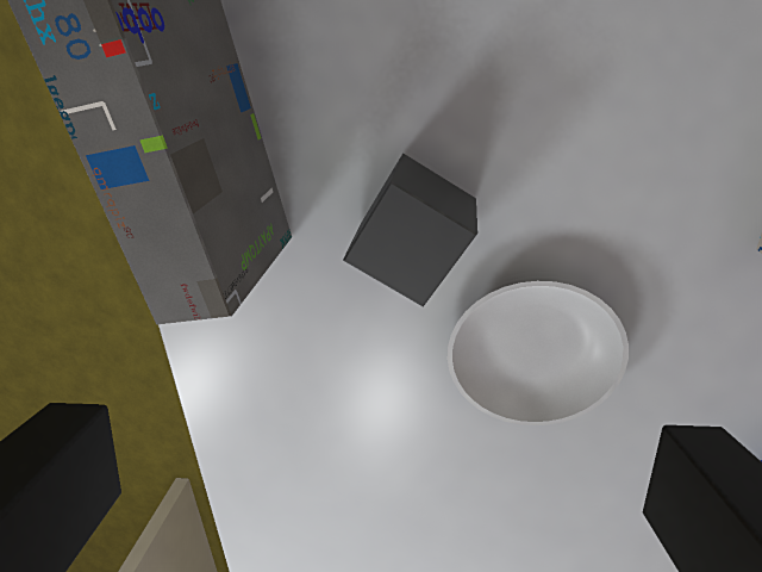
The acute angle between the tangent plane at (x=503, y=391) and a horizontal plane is 36°.
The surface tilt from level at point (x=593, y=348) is 32°.
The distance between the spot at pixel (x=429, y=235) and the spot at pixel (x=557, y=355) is 13.4 cm.
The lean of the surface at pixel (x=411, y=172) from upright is 0°.
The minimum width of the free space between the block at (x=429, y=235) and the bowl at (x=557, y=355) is 3.0 cm.
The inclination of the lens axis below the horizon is 61°.
